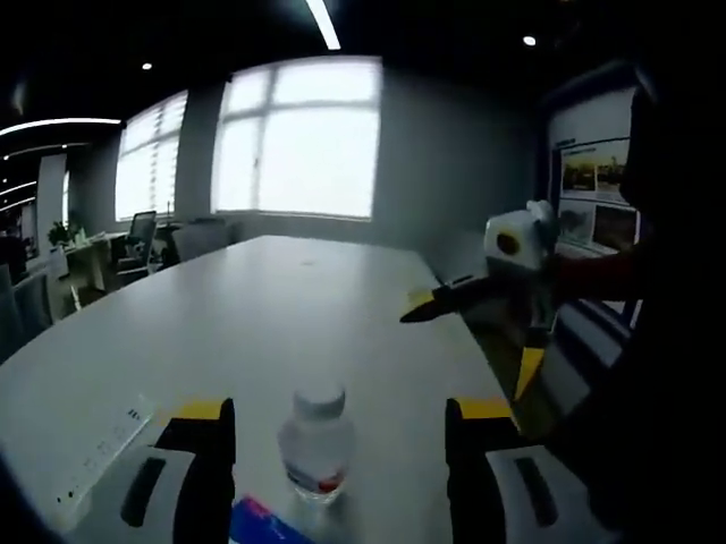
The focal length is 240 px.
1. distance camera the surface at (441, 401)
~1.1 feet
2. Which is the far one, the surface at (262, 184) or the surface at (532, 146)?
The surface at (262, 184)
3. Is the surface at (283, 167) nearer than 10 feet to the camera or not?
Yes
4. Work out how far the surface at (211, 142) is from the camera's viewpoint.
~6.6 feet
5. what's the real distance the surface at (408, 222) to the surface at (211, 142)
~7.7 feet
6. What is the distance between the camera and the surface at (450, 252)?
~6.5 feet
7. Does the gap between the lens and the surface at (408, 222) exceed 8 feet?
No
